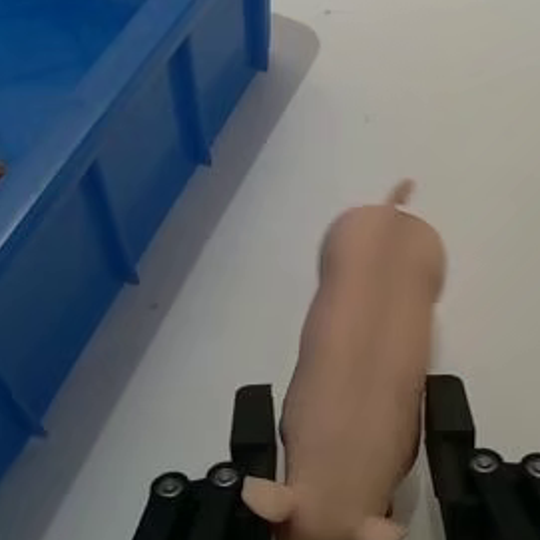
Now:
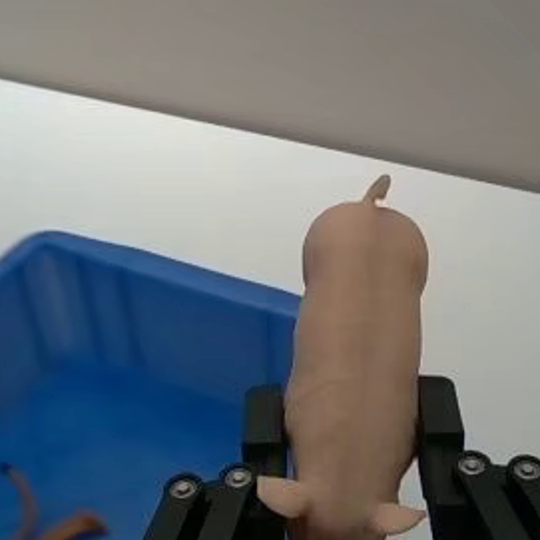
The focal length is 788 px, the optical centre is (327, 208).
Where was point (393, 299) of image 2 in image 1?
moved
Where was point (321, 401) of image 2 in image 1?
moved
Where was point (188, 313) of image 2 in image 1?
out of view
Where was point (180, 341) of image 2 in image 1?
out of view
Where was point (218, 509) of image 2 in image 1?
on the gripper
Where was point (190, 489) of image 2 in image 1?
on the gripper
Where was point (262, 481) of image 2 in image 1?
on the gripper
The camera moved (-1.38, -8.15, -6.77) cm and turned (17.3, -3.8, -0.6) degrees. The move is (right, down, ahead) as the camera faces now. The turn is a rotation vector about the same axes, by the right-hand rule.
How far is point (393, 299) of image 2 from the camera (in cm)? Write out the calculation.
In image 1: it moved, so can't triangulate
Depth ≈ 17.2 cm
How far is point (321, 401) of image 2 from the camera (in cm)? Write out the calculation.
In image 1: it moved, so can't triangulate
Depth ≈ 16.0 cm
